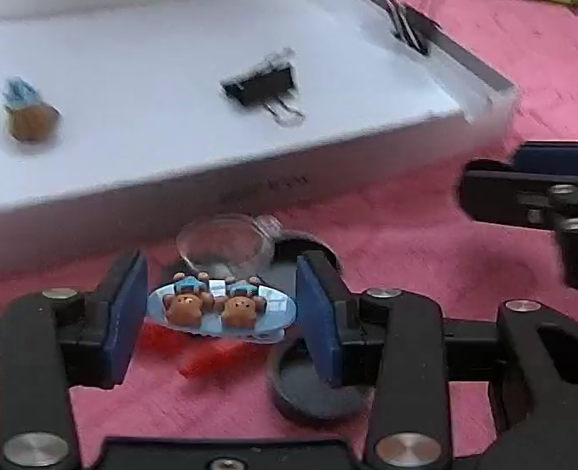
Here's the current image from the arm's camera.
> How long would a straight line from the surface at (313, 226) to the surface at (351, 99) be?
I'd say 4.1 inches.
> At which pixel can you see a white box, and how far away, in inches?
(475, 120), 11.7 inches
